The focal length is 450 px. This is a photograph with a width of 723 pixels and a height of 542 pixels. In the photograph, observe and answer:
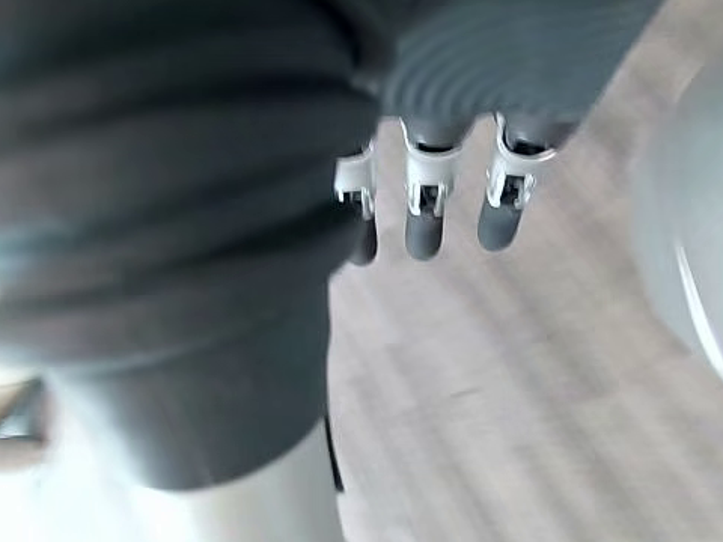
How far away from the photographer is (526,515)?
2.230 ft

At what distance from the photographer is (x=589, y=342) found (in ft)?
1.968

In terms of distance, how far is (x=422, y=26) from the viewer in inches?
2.58

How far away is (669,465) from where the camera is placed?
55.5 cm

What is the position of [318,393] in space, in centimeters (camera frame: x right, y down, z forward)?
(-0.7, 2.0, 7.3)

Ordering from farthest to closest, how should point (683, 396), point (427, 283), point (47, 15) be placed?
point (427, 283) > point (683, 396) > point (47, 15)

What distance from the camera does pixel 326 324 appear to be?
0.239 ft

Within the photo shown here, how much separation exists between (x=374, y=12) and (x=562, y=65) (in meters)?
0.044

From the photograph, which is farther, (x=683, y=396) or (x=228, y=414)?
(x=683, y=396)

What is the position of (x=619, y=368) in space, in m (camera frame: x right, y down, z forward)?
(0.342, 0.129, 0.580)

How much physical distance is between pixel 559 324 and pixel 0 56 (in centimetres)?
66.5

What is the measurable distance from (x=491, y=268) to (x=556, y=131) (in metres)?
0.579

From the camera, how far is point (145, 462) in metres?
0.064

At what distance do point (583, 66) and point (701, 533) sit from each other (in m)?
0.706

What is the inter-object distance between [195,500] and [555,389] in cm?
66.1

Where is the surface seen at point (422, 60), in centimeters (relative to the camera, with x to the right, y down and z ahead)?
(1.0, -3.3, 7.3)

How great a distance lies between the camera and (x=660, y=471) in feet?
1.845

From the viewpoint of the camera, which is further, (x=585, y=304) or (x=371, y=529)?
(x=371, y=529)

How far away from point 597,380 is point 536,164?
1.838 feet

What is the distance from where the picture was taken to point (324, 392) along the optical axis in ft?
0.247

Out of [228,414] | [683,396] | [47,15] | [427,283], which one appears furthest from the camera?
[427,283]

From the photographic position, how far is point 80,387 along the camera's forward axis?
59 millimetres

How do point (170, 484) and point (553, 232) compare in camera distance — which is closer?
point (170, 484)
